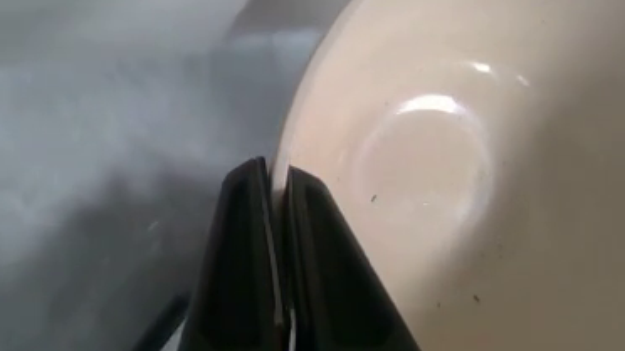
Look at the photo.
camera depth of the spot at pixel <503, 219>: 18.6 cm
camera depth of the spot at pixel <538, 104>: 17.8 cm
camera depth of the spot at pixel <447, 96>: 17.6 cm
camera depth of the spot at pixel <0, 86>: 64.0 cm
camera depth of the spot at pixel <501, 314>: 17.8 cm
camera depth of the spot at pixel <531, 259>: 18.3 cm
